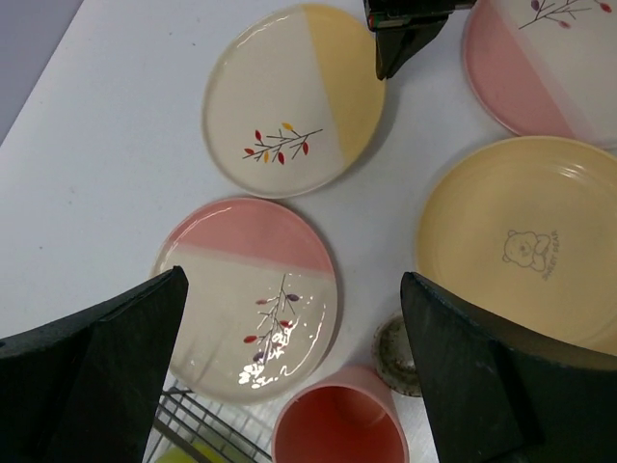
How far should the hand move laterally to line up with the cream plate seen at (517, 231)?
Right: 195mm
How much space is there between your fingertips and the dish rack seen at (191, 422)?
321mm
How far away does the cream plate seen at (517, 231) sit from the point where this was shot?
341mm
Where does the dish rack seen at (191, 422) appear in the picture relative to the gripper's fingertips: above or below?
Below
